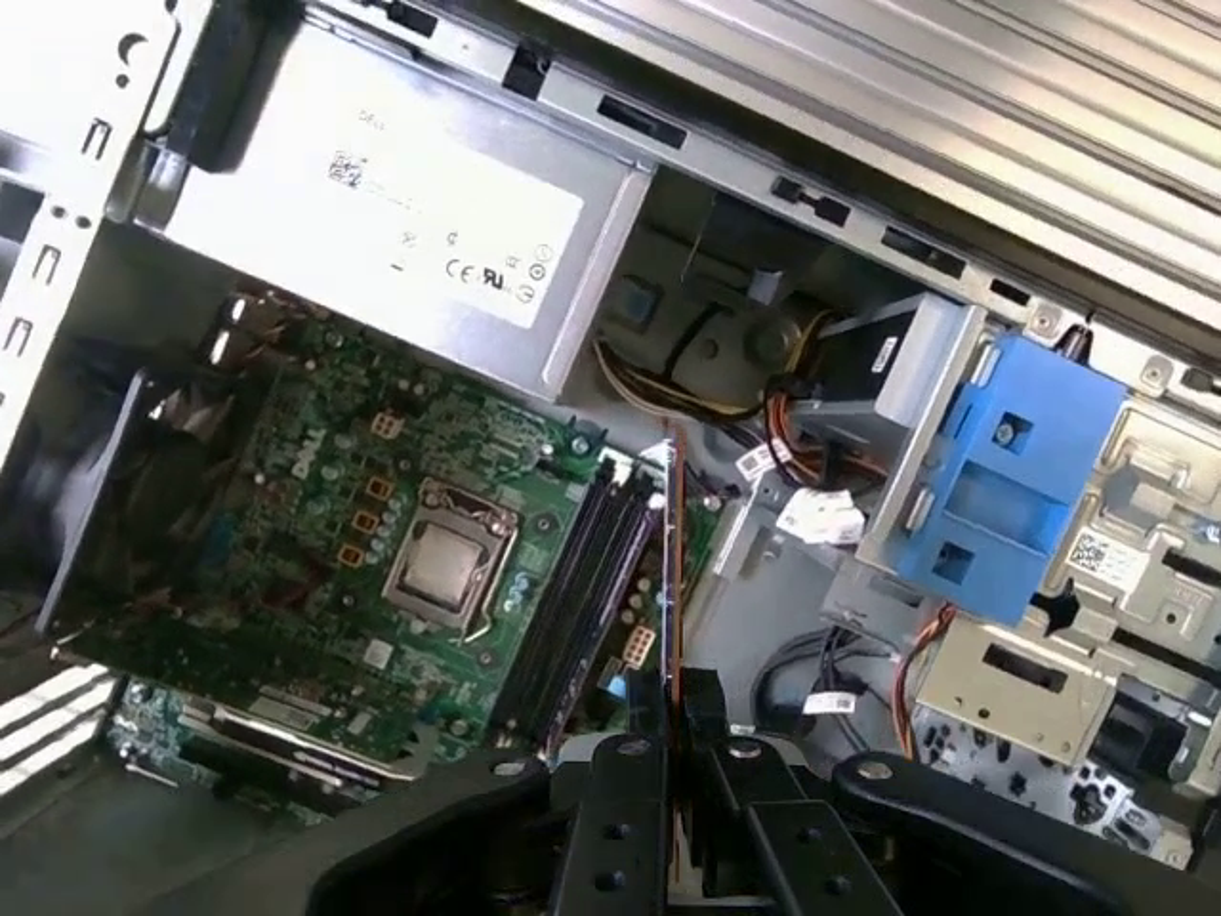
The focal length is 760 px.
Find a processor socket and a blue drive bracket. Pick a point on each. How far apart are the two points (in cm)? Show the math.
Processor socket: pixel (443, 577), depth ≈ 37.6 cm
Blue drive bracket: pixel (1023, 434), depth ≈ 23.0 cm
Gap in the image plane ≈ 22.0 cm
Depth gap = 37.6 − 23.0 = 14.6 cm
Total distance = √(gap in the image plane² + depth gap²) = √(22.0² + 14.6²) = 26.4 cm
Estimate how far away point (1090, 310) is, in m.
0.227
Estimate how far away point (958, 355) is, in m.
0.230
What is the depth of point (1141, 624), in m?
0.241
